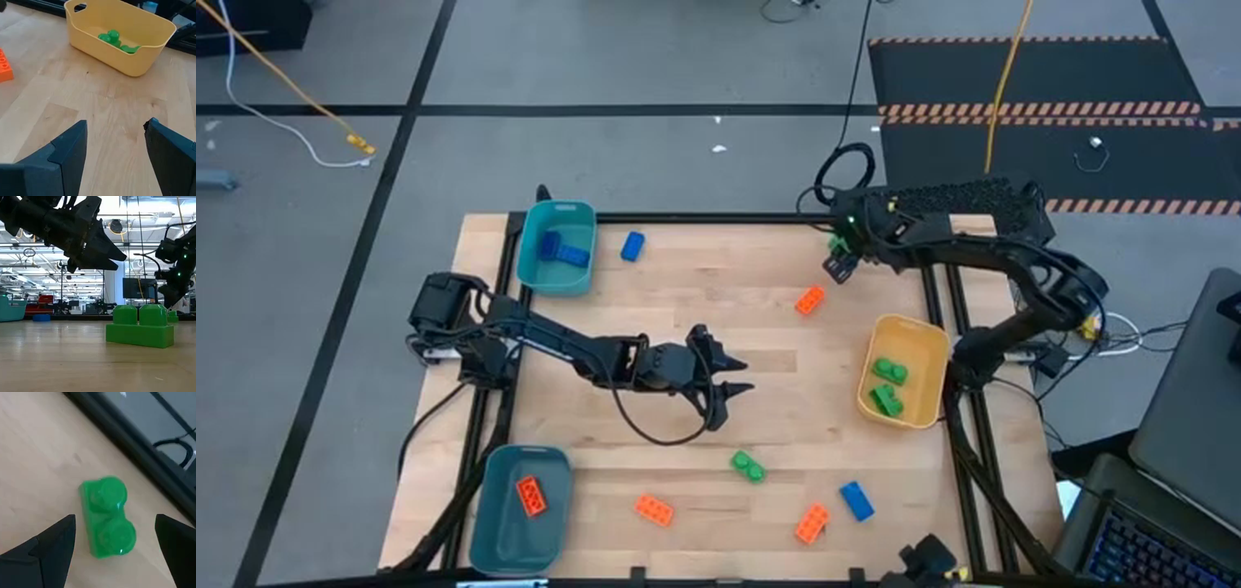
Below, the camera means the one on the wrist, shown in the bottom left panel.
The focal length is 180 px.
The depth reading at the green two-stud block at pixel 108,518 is 123 mm.
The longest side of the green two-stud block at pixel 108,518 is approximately 51 mm.
